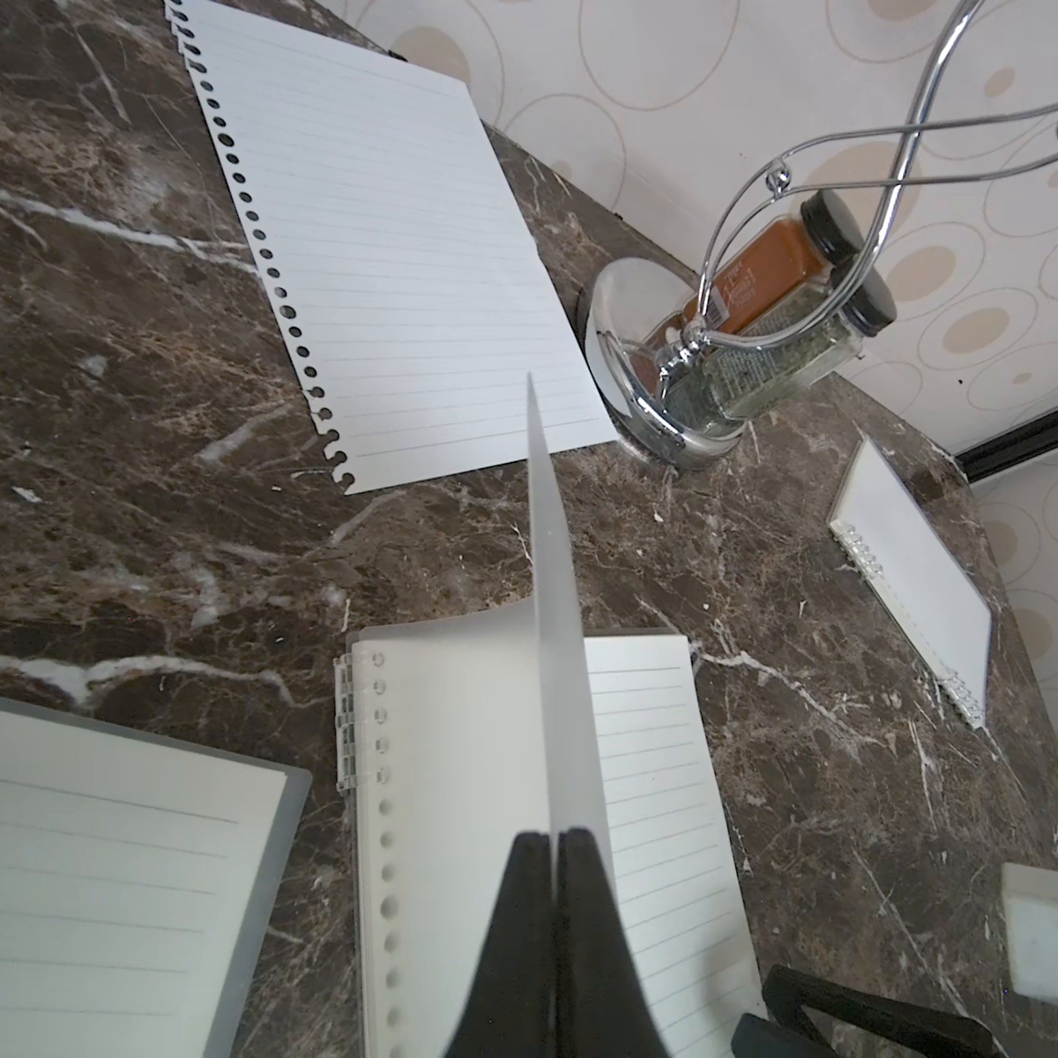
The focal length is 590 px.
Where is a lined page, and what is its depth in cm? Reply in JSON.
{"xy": [410, 292], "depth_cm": 30.4}
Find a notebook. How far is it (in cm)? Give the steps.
Location: (881, 526)
Edge pixels: (846, 476), (986, 677)
Size in the image = sqrt((986 - 846)^2 + (677 - 476)^2) = 245 px
Actual size ≈ 21.5 cm
Distance from the camera = focal length * actual size / size in the image = 590 * 21.5 / 245 = 51.8 cm
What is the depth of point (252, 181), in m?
0.272
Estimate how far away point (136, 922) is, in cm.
16.0
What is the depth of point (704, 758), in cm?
30.0
